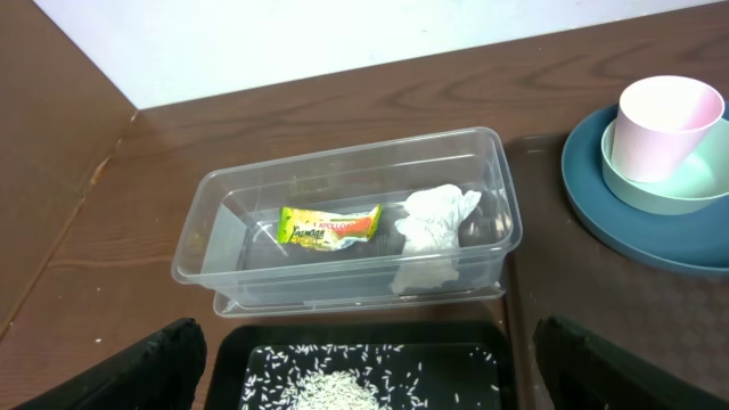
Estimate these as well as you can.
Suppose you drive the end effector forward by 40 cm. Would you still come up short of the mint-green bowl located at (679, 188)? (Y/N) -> N
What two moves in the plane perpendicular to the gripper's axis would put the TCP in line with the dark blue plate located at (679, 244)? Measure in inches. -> 11.5 in right, 4.4 in down
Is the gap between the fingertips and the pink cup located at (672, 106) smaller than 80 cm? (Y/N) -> Y
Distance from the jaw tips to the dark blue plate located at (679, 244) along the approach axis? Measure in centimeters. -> 22.2 cm
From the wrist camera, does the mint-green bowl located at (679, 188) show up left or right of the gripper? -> right
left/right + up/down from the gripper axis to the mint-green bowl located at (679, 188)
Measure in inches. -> 12.4 in right, 2.9 in down
